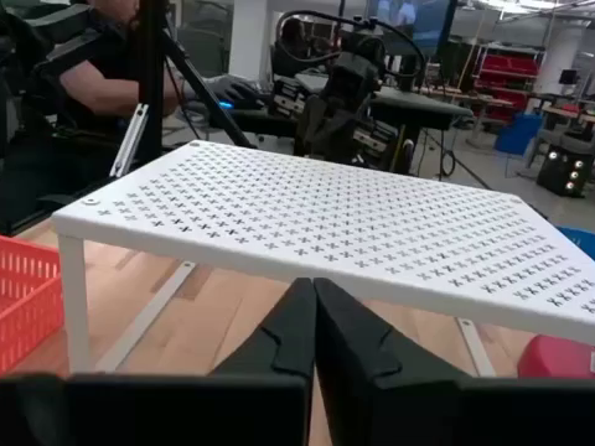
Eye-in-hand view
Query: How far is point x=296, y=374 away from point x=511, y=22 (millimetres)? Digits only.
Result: 5758
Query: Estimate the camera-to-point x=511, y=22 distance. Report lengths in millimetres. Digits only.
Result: 4738
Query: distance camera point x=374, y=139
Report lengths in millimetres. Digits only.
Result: 561
